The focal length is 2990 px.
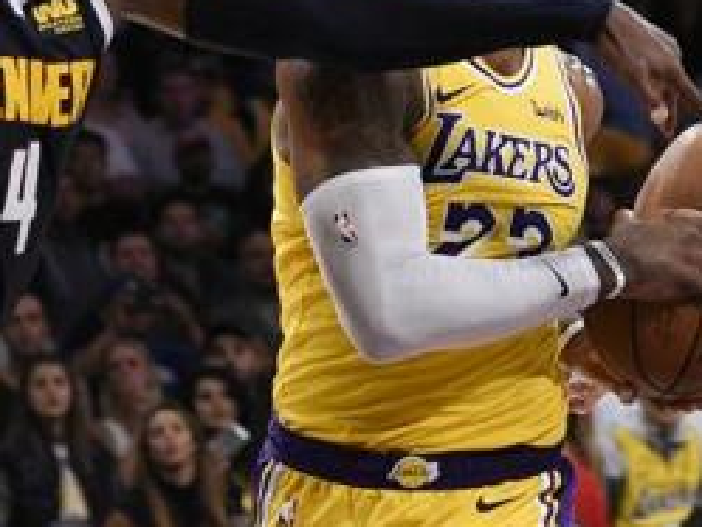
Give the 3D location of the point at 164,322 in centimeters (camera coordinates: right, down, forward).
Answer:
(-73, 23, 1167)

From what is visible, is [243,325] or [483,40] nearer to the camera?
[483,40]

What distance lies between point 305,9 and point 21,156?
517 mm

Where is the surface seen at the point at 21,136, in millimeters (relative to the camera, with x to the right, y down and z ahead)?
(-508, -195, 4603)

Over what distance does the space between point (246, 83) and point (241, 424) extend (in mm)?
3428

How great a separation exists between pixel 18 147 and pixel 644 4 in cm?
1075

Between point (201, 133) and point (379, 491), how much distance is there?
7.82m

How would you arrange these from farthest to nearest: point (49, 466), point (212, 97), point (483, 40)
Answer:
point (212, 97)
point (49, 466)
point (483, 40)

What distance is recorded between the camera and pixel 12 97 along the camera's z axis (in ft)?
15.0

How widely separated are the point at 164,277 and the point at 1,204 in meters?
7.47

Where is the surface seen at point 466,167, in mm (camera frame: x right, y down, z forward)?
(205, -170, 5300)

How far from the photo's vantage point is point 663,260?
5168 millimetres

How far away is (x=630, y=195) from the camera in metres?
13.2

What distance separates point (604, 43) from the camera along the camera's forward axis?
4798 mm

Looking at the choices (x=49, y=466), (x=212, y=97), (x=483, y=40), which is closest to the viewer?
(x=483, y=40)

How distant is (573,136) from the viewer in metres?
5.49

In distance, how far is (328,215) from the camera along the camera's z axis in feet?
16.8

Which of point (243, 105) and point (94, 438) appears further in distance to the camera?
point (243, 105)

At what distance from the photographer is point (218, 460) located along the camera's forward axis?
10.4m

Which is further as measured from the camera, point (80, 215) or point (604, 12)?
point (80, 215)

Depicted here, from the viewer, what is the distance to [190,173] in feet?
42.1

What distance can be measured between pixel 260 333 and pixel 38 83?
287 inches

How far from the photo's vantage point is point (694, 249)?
519 cm
